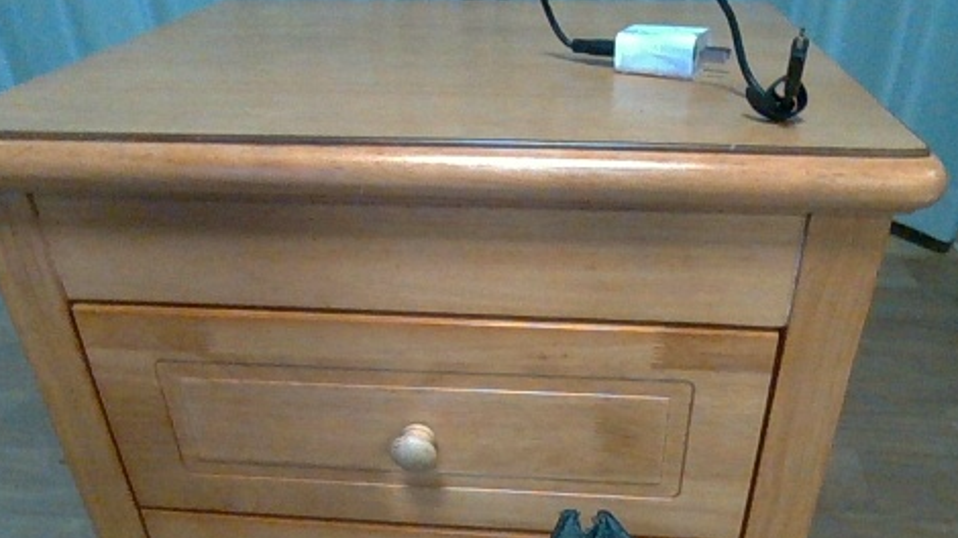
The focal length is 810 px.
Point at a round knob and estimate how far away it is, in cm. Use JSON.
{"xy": [414, 445], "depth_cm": 43.7}
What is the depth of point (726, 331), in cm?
40.1
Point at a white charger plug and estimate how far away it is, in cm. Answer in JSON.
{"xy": [663, 49], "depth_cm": 45.5}
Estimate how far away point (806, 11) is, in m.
1.235
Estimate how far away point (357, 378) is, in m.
0.439
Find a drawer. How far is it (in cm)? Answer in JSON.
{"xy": [257, 422], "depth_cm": 46.3}
